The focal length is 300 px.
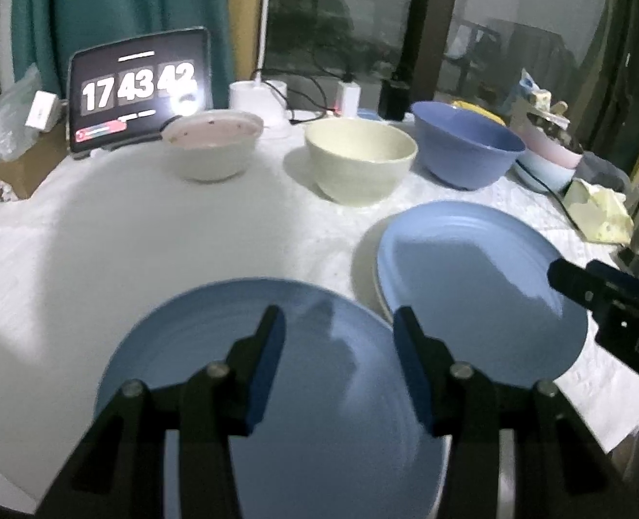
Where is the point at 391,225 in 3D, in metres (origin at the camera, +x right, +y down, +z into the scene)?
(0.059, -0.028, 0.239)

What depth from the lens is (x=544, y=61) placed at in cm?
51.7

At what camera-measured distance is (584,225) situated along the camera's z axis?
29.5 centimetres

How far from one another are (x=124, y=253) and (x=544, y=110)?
0.68m

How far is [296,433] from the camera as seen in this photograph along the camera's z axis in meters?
0.15

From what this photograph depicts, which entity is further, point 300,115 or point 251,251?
point 300,115

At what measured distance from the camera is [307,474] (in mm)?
131

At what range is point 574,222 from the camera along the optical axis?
317 millimetres

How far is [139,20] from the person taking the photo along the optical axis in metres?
0.30

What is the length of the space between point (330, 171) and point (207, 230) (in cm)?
12.7

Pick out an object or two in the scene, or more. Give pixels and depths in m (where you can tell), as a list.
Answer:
- white bowl (215, 150): 0.269 m
- blue bowl (465, 150): 0.285 m
- cream plate (384, 302): 0.194 m
- cream bowl (360, 160)

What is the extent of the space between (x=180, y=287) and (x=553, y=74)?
1039 mm

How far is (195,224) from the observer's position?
0.27 metres

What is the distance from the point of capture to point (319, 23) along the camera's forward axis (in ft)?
1.56

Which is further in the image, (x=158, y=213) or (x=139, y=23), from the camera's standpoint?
(x=139, y=23)

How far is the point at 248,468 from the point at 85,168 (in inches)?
17.12

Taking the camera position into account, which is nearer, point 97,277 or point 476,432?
point 476,432

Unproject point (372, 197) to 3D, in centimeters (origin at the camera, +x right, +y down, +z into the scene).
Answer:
(5.3, -6.2, 29.2)
